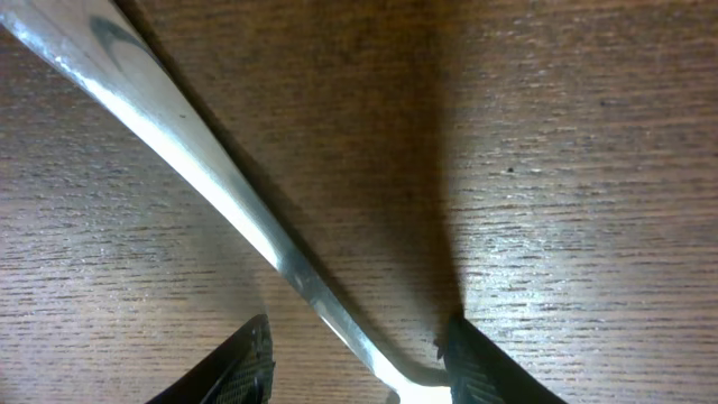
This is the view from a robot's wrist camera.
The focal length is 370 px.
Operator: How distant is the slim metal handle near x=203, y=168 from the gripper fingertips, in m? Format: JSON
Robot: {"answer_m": 0.055}
